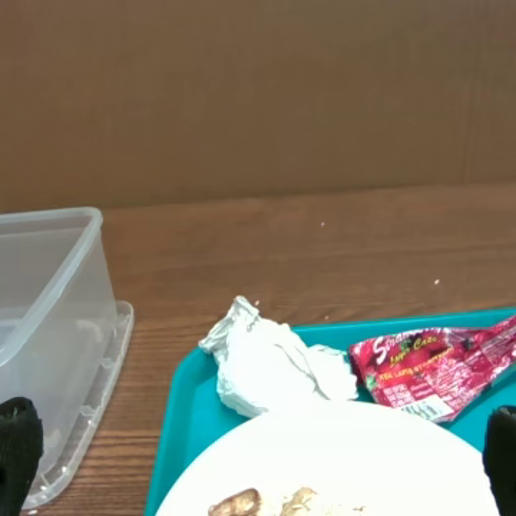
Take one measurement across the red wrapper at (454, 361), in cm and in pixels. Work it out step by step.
Actual span ≈ 5.1 cm
Edges: (447, 328), (465, 406)
Span in pixels = √((465 - 447)² + (406 - 328)²) = 80 px
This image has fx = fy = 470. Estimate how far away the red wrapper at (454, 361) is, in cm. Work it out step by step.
Depth = focal length · actual span / span in pixels = 470 · 5.1 / 80 = 30.0 cm
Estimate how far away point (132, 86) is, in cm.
56.3
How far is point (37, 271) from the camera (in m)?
0.39
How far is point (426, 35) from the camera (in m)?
0.51
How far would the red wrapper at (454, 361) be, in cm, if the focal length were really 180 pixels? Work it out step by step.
Depth = focal length · actual span / span in pixels = 180 · 5.1 / 80 = 11.5 cm
